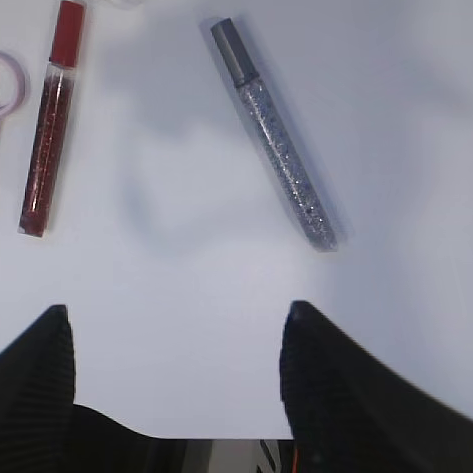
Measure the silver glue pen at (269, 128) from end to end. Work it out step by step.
Real span ≈ 12.8 cm
Edges: (219, 22), (328, 250)
Apparent span = √((328 - 219)² + (250 - 22)²) = 253 px
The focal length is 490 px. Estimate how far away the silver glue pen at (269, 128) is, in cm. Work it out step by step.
Depth = focal length × real span / apparent span = 490 × 12.8 / 253 = 24.8 cm
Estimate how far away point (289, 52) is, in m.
0.25
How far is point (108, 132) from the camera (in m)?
0.28
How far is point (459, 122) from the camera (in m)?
0.24
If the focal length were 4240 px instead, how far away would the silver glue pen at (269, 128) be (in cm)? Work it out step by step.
Depth = focal length × real span / apparent span = 4240 × 12.8 / 253 = 214.5 cm
